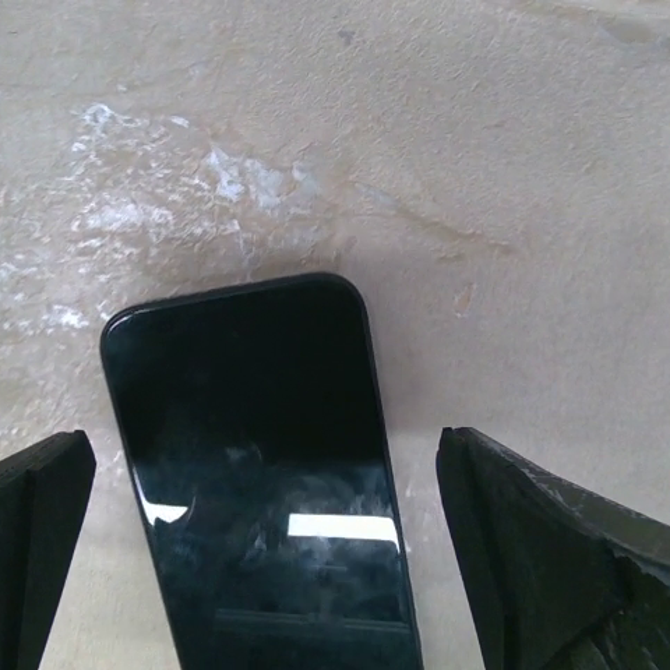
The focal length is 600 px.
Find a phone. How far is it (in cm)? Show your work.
Pixel: (237, 363)
Edges: (140, 507), (389, 467)
Span in pixels = sqrt((389 - 140)^2 + (507 - 467)^2) = 252 px
Actual span: about 7.1 cm
Depth = focal length * actual span / span in pixels = 600 * 7.1 / 252 = 16.9 cm
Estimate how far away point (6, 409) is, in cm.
17.0
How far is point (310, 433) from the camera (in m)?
0.163
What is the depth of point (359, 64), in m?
0.147
